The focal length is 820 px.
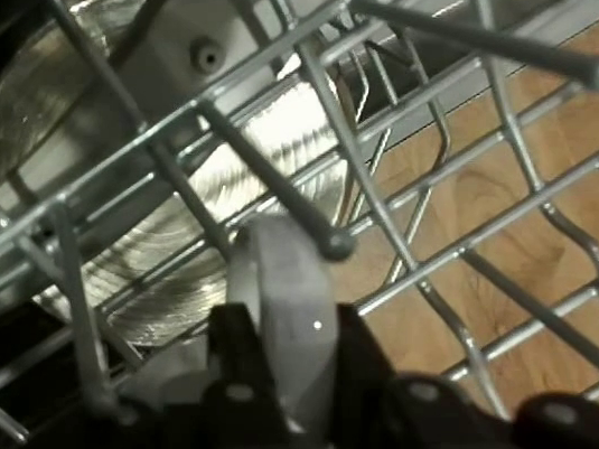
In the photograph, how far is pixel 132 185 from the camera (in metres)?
0.205

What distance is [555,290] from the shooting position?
1049mm

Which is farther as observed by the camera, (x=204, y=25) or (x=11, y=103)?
(x=11, y=103)

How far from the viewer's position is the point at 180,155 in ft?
0.669

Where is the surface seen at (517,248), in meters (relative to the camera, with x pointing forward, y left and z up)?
(1.010, -0.245, -0.029)

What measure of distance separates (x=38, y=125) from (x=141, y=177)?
201mm

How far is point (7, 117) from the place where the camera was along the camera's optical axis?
1.242 feet

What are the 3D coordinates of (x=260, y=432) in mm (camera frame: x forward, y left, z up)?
(117, 6, -30)

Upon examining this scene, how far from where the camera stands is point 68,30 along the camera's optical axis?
167mm

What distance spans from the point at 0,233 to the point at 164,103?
66 mm

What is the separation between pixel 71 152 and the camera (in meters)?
0.225

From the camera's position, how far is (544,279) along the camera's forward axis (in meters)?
1.037

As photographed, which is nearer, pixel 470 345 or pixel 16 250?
pixel 16 250

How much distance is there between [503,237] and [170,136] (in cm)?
84.5

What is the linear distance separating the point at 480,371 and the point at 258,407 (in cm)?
13.9

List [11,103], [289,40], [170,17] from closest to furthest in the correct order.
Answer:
[289,40] < [170,17] < [11,103]

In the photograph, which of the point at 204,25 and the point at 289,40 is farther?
the point at 204,25

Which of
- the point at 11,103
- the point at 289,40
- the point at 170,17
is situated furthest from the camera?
the point at 11,103

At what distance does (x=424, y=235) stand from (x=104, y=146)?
78.0cm

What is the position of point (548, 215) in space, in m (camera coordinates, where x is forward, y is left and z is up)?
(0.253, -0.069, 0.002)

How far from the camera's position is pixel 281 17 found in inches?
7.52

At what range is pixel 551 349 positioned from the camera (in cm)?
108.3

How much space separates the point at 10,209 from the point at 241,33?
81mm
